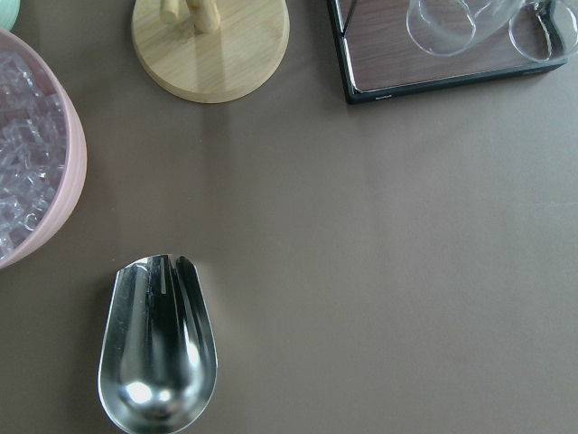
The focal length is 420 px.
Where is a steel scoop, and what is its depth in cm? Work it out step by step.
Location: (157, 371)
Edges: (103, 344), (213, 344)
Size in pixels = 213 - 103 = 110 px
Physical size ≈ 9.3 cm
Depth = focal length × physical size / size in pixels = 420 × 9.3 / 110 = 35.5 cm
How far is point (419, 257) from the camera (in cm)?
39.7
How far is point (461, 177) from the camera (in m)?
0.406
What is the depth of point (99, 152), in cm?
40.1
